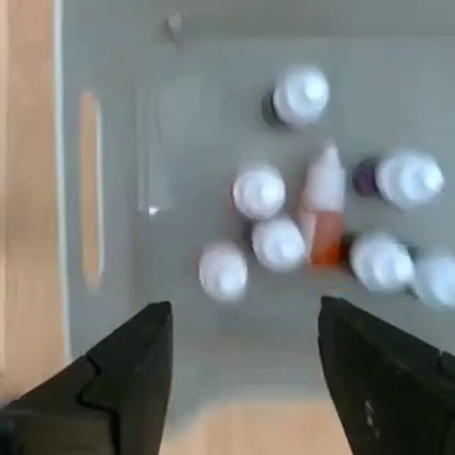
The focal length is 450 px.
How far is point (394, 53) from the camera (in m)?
0.182
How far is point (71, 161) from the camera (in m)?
0.193
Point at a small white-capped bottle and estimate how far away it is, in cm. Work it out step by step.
Pixel: (278, 242)
Edge pixels: (272, 219), (286, 271)
Span in pixels = √((286 − 272)² + (271 − 219)²) = 54 px
True span ≈ 1.9 cm
Depth = focal length × true span ÷ span in pixels = 450 × 1.9 ÷ 54 = 15.8 cm
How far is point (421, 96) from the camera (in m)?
0.184
